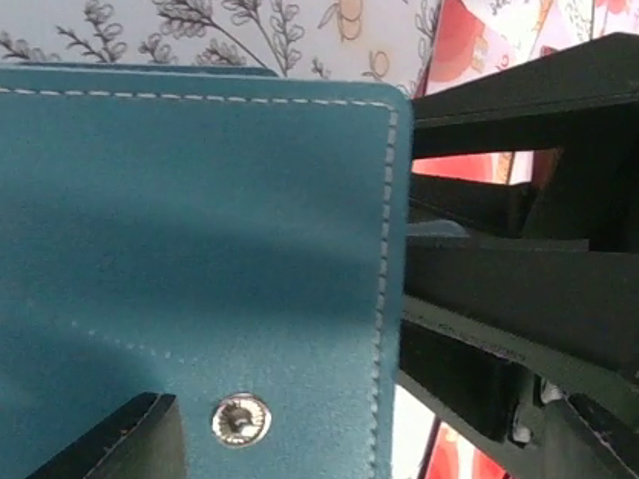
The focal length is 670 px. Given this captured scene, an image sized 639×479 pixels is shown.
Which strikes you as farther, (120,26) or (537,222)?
(537,222)

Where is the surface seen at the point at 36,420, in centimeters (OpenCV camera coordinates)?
(-4.1, 2.6, 10.1)

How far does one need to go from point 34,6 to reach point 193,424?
0.236 feet

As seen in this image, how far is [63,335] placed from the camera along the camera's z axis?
98 mm

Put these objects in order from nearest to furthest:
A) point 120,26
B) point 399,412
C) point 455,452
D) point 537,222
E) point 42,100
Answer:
point 42,100 < point 120,26 < point 537,222 < point 399,412 < point 455,452

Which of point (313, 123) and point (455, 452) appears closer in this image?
point (313, 123)

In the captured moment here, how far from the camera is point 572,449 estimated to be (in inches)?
3.02

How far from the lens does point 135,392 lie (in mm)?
101

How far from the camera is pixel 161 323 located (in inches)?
3.87

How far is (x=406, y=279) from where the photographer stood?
0.11 m

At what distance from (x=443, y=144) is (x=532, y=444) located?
0.06m

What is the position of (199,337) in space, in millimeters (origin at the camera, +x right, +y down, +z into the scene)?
(-17, 14, 99)

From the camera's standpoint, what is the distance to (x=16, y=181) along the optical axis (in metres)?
0.09

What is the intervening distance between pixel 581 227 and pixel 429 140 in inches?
1.70

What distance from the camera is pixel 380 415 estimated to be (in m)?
0.11

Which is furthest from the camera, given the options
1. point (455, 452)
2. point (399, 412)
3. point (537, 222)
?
point (455, 452)

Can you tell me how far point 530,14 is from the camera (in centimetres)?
24.5

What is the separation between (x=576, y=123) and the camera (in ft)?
0.41

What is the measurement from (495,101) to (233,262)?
0.07m

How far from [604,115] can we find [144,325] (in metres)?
0.09

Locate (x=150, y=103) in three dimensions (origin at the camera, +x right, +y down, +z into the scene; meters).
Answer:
(-0.023, -0.019, 0.090)

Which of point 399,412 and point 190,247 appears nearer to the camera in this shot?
point 190,247

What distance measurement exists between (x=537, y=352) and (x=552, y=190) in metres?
0.05
